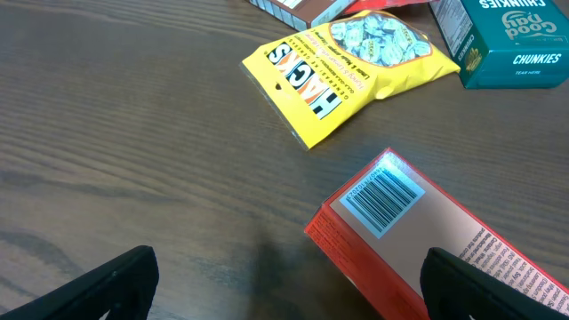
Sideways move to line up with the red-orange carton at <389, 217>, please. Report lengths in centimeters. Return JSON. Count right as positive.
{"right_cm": 5.6}
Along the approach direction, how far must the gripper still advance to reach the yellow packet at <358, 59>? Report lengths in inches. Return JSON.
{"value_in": 7.2}
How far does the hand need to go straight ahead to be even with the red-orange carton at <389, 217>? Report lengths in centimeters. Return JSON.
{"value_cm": 5.4}
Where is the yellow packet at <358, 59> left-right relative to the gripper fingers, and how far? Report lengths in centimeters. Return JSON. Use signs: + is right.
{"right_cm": 6.0}
